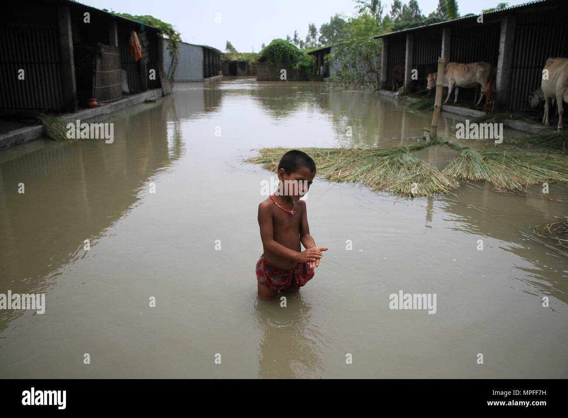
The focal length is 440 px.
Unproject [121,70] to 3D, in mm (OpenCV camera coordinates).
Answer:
(-5407, -4594, 14727)

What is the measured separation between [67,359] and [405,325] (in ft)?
6.23

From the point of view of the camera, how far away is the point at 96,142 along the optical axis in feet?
27.1

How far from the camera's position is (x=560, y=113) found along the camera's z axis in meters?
8.30

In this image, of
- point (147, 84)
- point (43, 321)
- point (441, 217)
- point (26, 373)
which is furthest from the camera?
point (147, 84)

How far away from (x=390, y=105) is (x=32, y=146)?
11.4 metres

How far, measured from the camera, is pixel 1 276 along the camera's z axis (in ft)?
10.4

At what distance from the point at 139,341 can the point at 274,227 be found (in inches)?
40.3

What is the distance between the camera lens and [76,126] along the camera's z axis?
30.8 feet

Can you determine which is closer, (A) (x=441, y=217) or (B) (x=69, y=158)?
(A) (x=441, y=217)

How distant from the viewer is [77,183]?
5.54 m

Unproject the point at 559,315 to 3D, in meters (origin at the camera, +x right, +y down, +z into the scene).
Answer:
(1.71, 0.66, 2.75)

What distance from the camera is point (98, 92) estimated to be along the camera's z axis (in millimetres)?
11992

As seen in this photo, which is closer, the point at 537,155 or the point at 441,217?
the point at 441,217

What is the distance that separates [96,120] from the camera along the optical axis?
11.0 meters

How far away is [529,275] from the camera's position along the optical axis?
3.27 meters

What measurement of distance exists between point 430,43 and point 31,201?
15.6 meters

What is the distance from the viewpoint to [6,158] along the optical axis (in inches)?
266

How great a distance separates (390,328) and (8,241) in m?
3.22

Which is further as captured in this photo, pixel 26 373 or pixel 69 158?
pixel 69 158

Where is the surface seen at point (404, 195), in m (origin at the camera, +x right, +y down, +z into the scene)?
(1.41, -0.16, 5.19)

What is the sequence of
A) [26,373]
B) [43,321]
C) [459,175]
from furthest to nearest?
[459,175]
[43,321]
[26,373]
